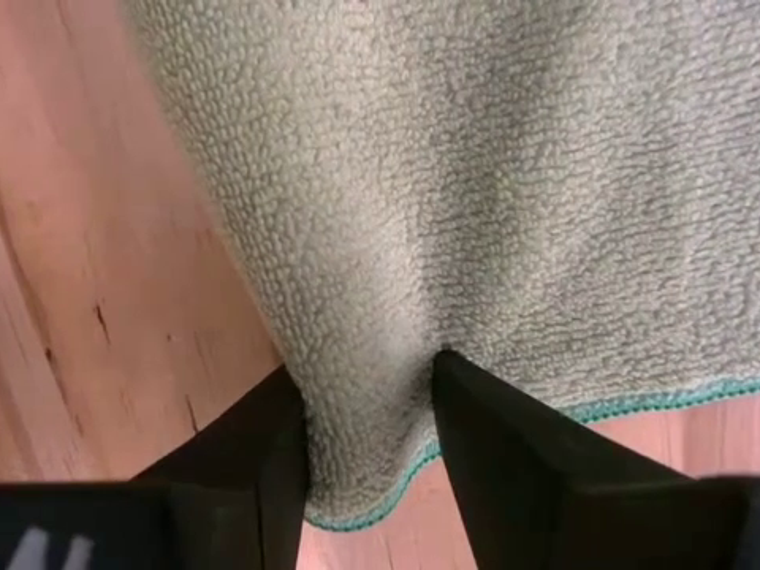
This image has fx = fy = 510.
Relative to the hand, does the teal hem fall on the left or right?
right
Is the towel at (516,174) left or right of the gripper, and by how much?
right by 2.5 cm
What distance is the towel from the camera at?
9.5 cm
